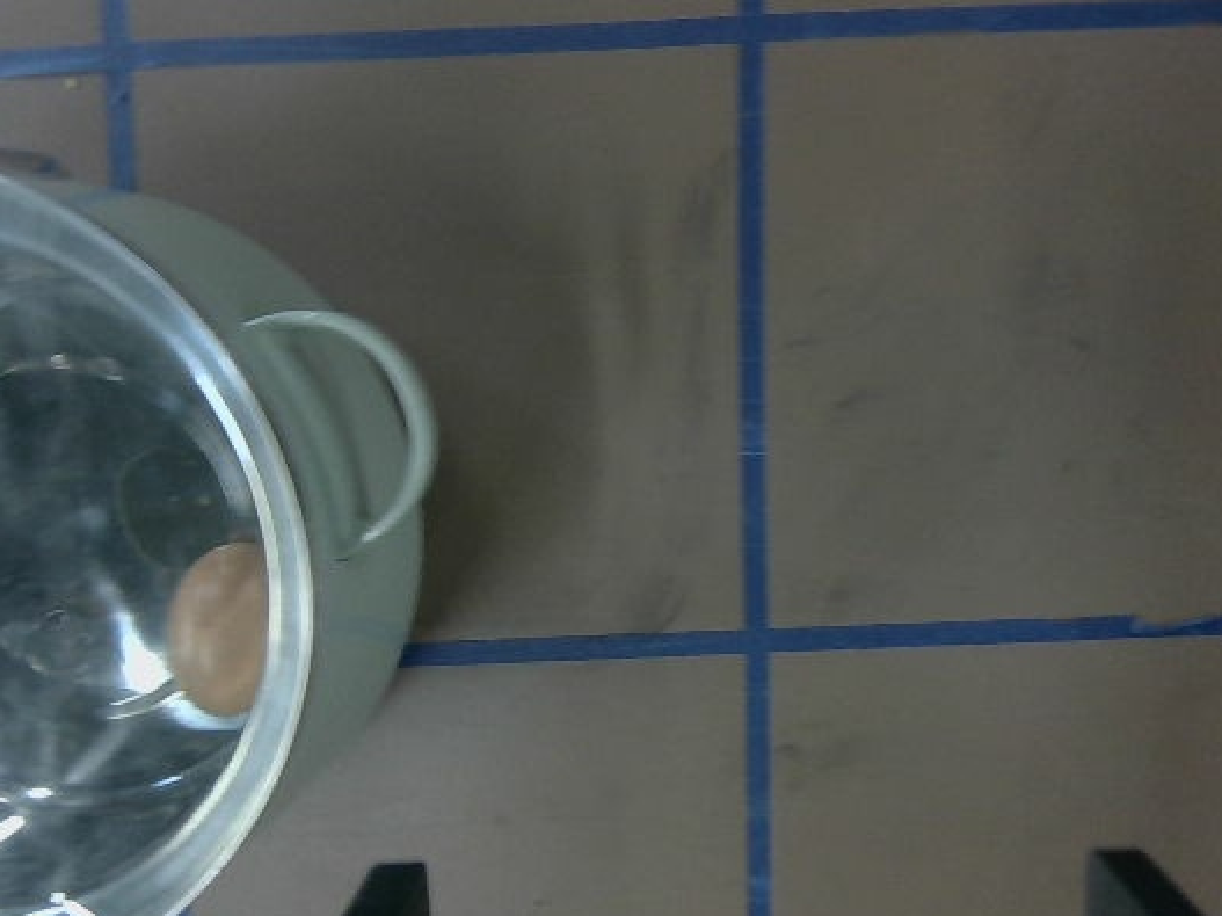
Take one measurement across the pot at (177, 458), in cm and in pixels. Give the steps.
True size ≈ 20.8 cm
Edge pixels: (178, 207), (178, 910)
Size in the image = 910 - 207 = 703 px
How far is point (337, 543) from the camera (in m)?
0.30
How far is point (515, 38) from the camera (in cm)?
40.4
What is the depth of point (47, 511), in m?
0.38
